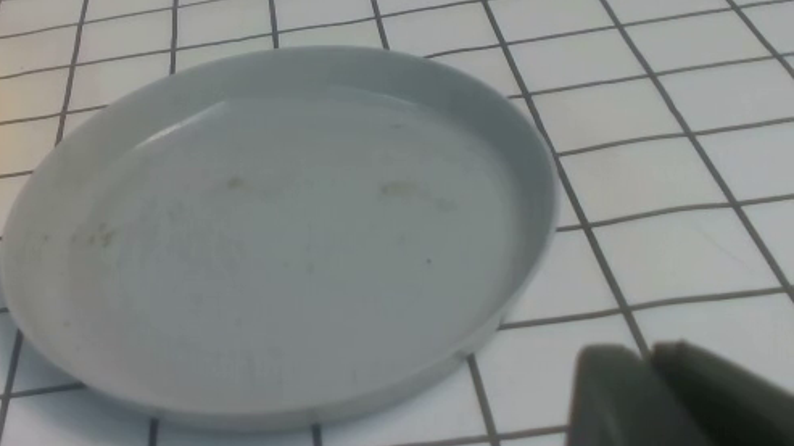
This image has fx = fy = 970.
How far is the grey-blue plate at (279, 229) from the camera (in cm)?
33.2
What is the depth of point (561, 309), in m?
0.308
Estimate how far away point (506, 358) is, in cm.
29.7
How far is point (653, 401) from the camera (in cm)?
8.5
